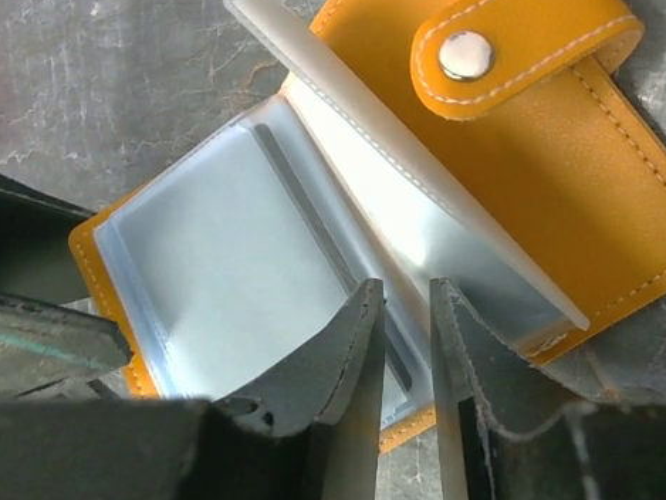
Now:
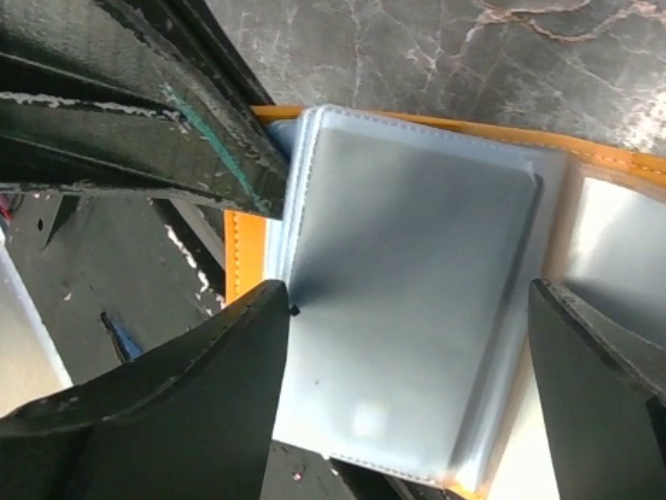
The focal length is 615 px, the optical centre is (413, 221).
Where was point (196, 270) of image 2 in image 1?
hidden
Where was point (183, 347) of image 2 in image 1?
on the gripper
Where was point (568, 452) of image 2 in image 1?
on the gripper
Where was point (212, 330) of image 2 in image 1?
on the gripper
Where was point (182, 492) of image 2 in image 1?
on the gripper
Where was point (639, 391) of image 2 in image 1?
on the gripper
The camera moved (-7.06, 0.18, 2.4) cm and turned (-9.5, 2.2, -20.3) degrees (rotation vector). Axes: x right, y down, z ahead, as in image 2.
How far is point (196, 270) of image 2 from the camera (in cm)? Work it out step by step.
In image 1: hidden, so can't triangulate
Depth ≈ 24.9 cm
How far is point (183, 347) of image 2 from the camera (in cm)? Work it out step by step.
In image 1: it moves with the camera, so can't triangulate
Depth ≈ 9.8 cm
